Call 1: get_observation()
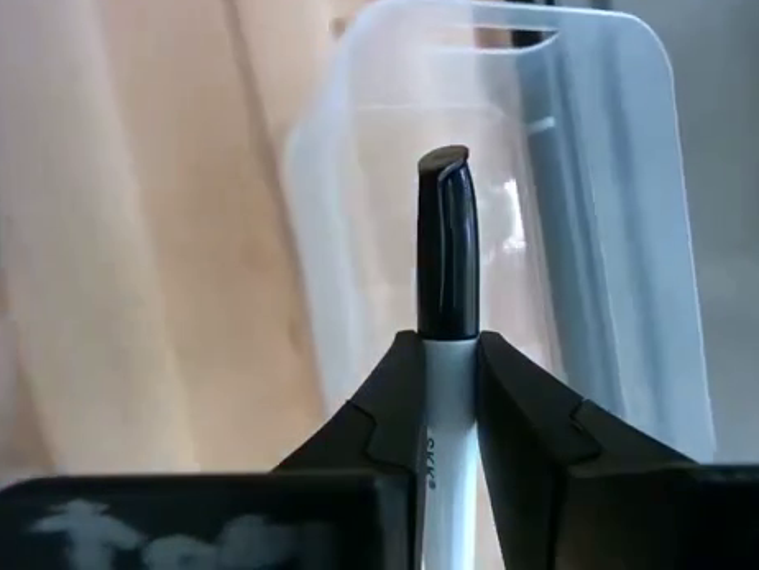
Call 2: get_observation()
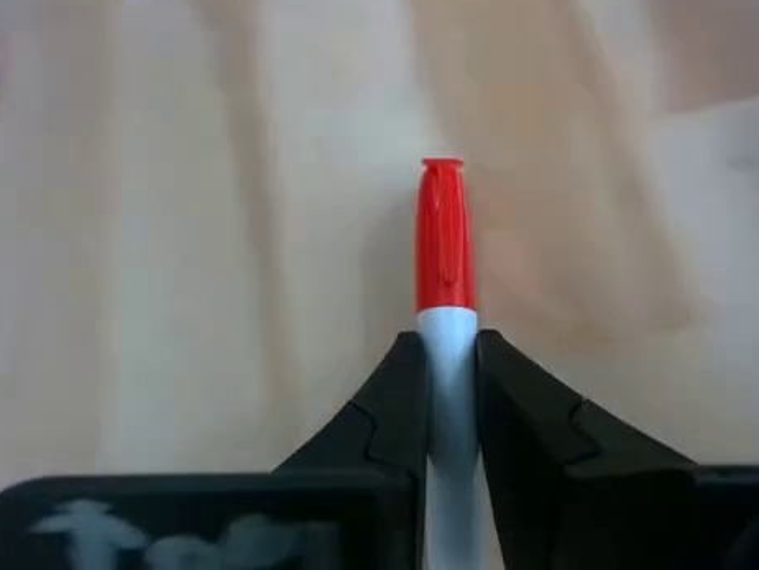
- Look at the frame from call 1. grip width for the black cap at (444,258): 1 cm
